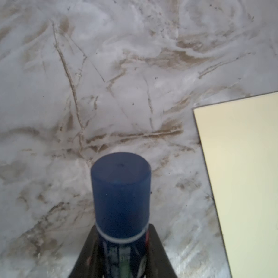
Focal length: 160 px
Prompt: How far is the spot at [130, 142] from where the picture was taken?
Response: 12.6 centimeters

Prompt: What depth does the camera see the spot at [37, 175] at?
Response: 11.3 centimeters

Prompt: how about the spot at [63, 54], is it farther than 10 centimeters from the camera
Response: yes

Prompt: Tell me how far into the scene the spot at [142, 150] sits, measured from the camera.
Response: 12.6 centimeters

